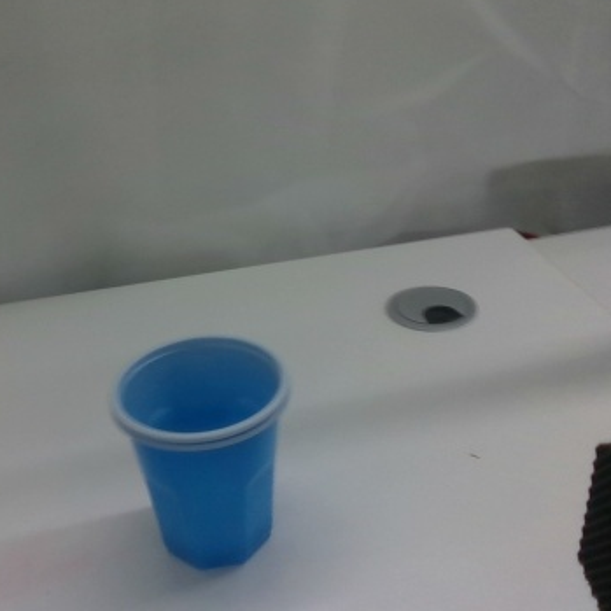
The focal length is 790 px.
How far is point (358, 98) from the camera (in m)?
0.589
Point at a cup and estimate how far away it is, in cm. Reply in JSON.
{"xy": [200, 401], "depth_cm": 36.2}
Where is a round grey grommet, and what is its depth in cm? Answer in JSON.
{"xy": [426, 307], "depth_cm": 52.0}
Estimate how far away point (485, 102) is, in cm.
62.0
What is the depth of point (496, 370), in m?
0.449
